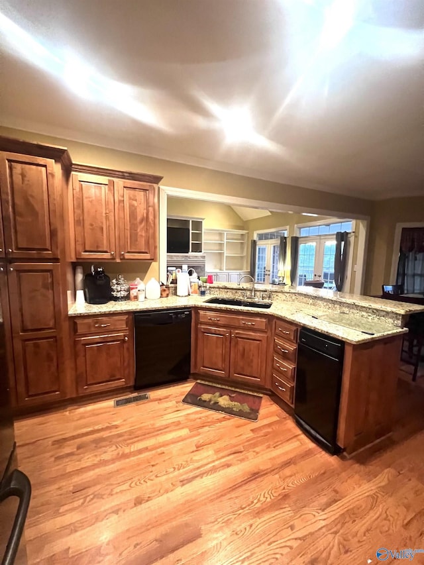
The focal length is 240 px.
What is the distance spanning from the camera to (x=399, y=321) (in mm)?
1981

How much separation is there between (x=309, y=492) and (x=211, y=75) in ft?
9.38

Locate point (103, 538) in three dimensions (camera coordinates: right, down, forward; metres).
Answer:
(-0.58, 1.37, 1.28)

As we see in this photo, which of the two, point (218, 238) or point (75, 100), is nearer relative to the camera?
point (75, 100)

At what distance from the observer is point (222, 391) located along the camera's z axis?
2.65m

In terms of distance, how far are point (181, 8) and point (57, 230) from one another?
176 centimetres

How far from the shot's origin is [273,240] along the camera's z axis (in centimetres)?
734

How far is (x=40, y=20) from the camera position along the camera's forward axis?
4.31 ft

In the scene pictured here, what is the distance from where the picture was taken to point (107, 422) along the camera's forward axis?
2.15m

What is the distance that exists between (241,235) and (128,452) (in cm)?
729

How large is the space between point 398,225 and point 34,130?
230 inches

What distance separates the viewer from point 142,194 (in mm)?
2652

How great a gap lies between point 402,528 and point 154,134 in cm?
360

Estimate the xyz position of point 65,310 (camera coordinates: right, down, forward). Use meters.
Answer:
(-1.35, 0.26, 2.21)

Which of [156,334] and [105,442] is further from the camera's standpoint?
[156,334]

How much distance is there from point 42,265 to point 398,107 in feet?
10.7

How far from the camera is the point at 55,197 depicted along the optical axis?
6.78 feet

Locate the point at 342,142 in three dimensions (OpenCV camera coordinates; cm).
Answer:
(143, -152, 261)

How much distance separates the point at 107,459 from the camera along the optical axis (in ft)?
5.79

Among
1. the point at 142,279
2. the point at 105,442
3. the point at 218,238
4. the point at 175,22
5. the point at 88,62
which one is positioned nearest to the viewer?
the point at 175,22

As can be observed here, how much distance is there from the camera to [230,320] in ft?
8.68

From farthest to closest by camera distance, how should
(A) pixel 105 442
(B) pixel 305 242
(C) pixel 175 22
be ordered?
(B) pixel 305 242, (A) pixel 105 442, (C) pixel 175 22

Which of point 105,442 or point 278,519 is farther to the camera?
point 105,442
